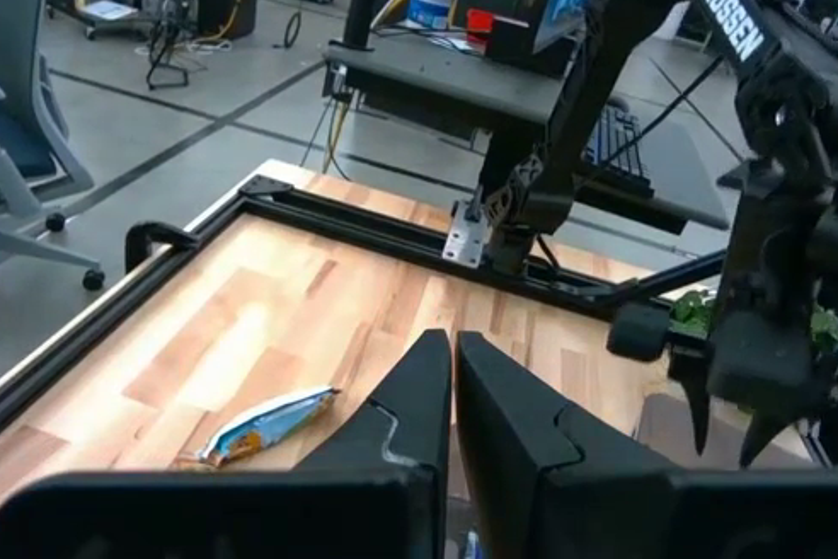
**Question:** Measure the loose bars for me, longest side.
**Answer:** 126 millimeters

